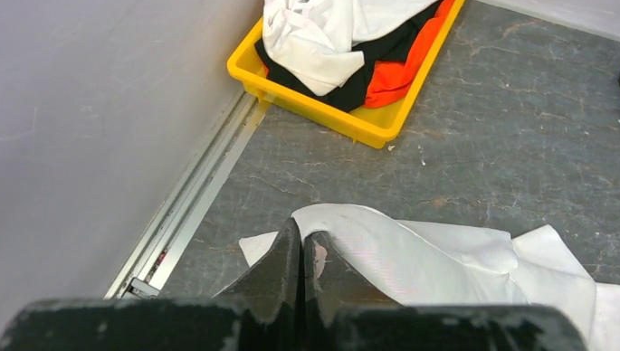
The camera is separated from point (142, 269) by 0.49 meters.
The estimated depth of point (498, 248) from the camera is 0.46 meters.
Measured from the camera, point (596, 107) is 0.55 meters away.
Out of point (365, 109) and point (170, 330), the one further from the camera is point (365, 109).
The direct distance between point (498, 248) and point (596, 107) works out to 0.27 meters.
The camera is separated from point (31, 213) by 0.36 meters.
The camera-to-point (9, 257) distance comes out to 0.35 meters.
